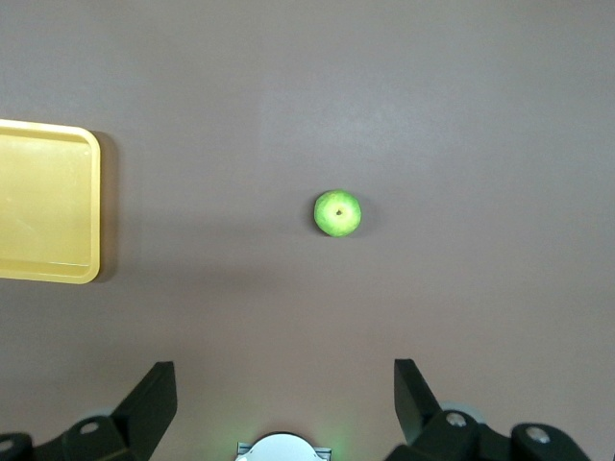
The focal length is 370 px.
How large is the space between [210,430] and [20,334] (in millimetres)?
399

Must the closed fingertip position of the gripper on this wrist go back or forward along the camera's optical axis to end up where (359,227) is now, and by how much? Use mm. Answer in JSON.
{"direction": "forward", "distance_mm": 499}

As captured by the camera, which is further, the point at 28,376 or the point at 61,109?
the point at 28,376

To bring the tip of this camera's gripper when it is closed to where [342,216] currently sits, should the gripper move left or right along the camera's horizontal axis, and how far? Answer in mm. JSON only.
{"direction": "right", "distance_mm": 63}

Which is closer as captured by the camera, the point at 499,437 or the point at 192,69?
the point at 499,437

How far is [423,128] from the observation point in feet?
2.084

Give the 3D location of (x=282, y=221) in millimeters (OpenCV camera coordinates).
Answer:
(-49, -19, 658)

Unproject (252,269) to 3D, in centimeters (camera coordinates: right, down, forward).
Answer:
(-10.4, 6.8, 67.2)

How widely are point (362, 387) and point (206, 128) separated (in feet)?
1.837

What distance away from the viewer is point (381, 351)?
2.317ft

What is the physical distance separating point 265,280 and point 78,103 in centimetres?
43.6

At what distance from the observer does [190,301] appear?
26.78 inches

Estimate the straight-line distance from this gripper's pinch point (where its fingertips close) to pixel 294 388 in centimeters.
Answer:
60.3

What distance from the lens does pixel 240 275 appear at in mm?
674

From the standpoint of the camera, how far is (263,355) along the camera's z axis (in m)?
0.702

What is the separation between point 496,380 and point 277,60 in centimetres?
72.1

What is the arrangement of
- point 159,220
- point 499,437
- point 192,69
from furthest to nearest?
point 159,220 > point 192,69 > point 499,437

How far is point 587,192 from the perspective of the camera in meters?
0.661

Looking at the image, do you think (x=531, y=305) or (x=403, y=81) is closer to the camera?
(x=403, y=81)

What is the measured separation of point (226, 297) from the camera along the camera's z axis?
680 millimetres

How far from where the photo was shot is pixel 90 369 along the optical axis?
0.700 meters

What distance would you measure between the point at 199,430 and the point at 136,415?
71.6 cm

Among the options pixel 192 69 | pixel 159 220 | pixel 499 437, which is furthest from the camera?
pixel 159 220

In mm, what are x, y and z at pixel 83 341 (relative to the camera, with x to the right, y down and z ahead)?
(-424, 205, 690)

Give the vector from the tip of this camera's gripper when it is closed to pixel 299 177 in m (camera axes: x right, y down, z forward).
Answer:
(-0.007, -0.155, 0.482)

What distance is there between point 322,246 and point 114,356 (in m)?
0.444

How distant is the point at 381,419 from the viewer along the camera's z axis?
732mm
